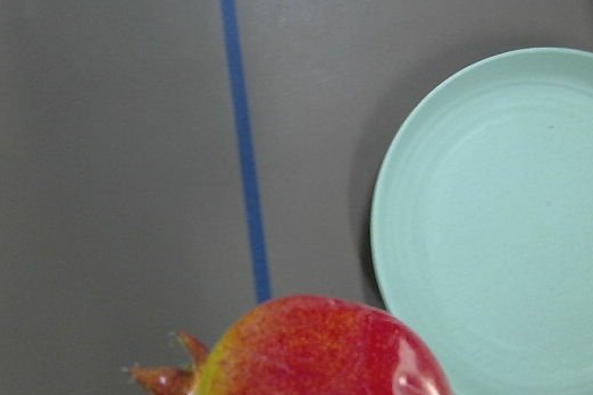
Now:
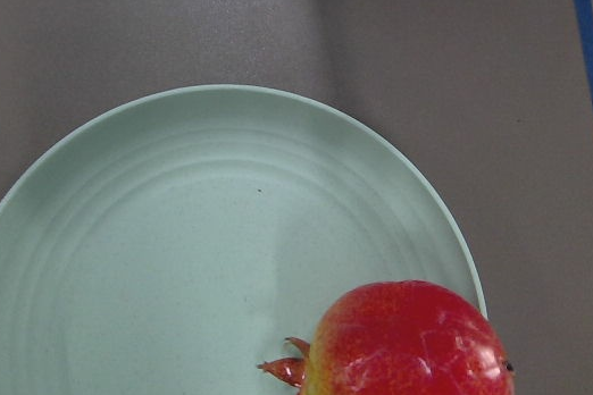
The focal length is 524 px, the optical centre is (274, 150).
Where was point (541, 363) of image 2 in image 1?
out of view
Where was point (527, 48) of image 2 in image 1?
out of view
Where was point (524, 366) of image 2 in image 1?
out of view
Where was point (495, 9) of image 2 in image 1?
out of view
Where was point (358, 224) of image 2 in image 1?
out of view
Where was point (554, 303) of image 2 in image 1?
out of view
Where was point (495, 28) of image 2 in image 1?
out of view
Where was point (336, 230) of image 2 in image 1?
out of view
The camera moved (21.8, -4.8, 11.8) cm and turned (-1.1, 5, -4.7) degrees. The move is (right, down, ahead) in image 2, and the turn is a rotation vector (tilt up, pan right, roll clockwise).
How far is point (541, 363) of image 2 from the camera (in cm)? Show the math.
In image 1: out of view, so can't triangulate
Estimated depth: about 26.2 cm
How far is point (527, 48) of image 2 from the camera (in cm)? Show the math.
In image 1: out of view, so can't triangulate
Estimated depth: about 28.7 cm
